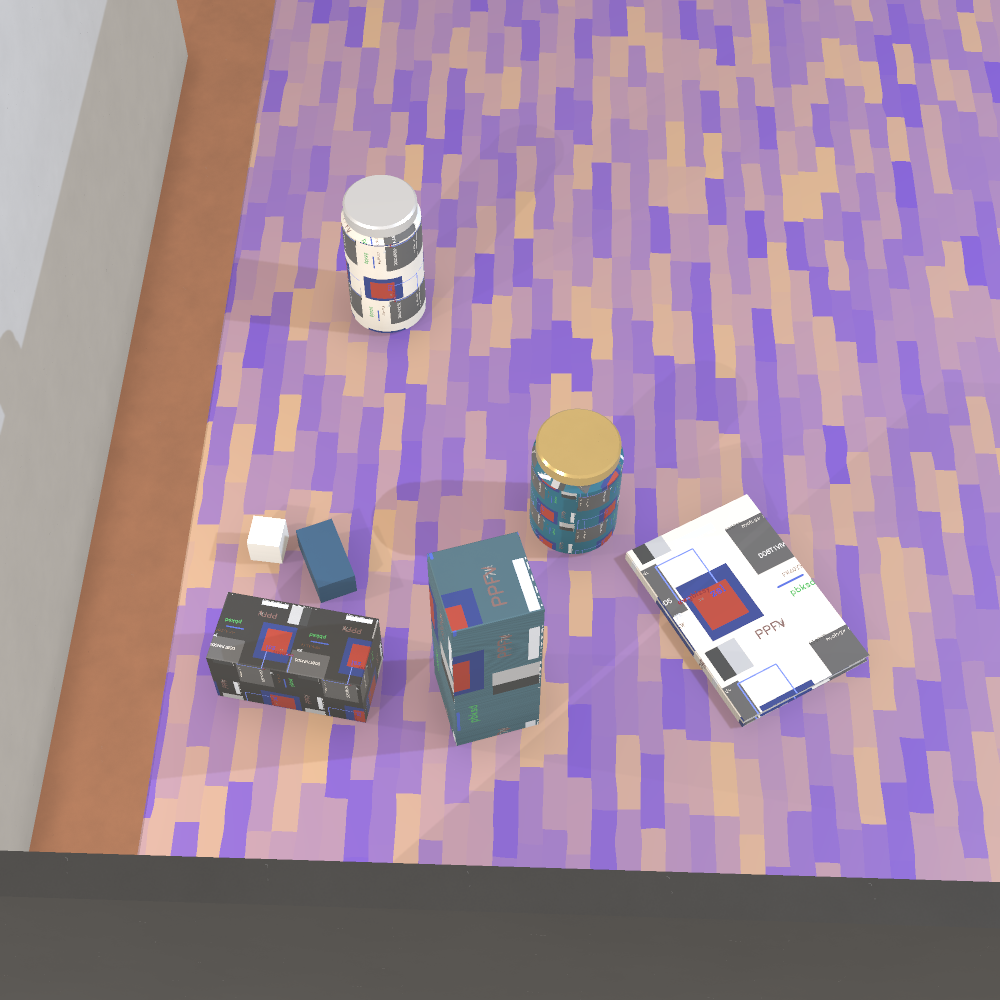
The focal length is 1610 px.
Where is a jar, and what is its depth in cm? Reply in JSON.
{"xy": [384, 253], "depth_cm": 148.6}
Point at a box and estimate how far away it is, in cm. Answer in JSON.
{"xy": [296, 656], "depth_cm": 131.6}
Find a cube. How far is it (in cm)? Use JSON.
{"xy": [268, 539], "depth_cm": 142.5}
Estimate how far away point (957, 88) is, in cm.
178.2
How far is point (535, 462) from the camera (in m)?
1.378
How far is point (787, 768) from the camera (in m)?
1.339
